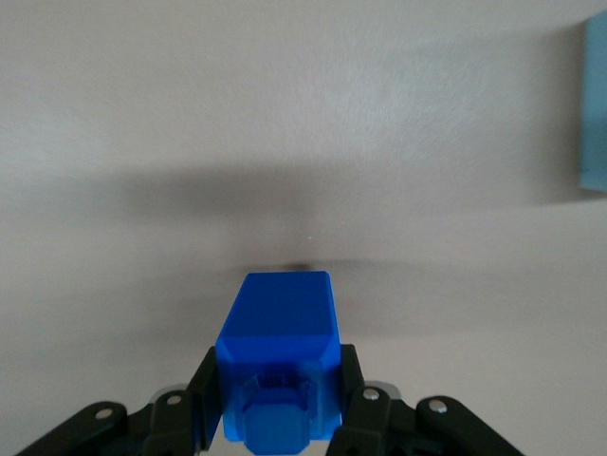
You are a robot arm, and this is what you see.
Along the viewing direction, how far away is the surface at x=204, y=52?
20.3 cm
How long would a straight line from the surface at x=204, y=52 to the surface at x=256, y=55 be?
2.9 cm
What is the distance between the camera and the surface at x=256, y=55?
20.3 cm
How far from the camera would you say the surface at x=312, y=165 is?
21.6 cm
